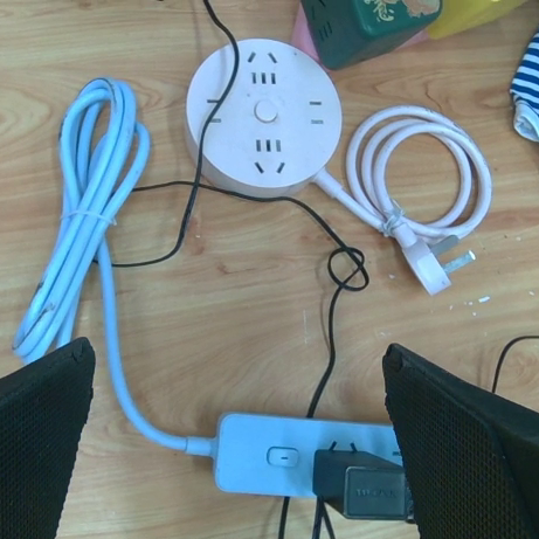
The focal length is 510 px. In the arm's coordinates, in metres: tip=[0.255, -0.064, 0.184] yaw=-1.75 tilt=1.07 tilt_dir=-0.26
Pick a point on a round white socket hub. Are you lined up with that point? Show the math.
Round white socket hub: at (271, 137)
Spot straight below the gripper: (199, 365)
Error right in the picture ~ 0.038 m
Error up in the picture ~ 0.141 m
Picture right, in the arm's axes = (cos(yaw), sin(yaw)) = (cos(-1.75), sin(-1.75)) = (-0.178, -0.984)
Picture up, in the arm's axes = (-sin(yaw), cos(yaw)) = (0.984, -0.178)
Move = error right * picture right + error up * picture up = 0.038 * (-0.178, -0.984) + 0.141 * (0.984, -0.178) = (0.132, -0.062) m
Goal = tip + move = (0.255, -0.064) + (0.132, -0.062) = (0.387, -0.126) m
Distance to move = sqrt(0.132**2 + (-0.062)**2) = 0.146 m
Lined up (within 0.02 m)? 0.146 >= 0.02, so no
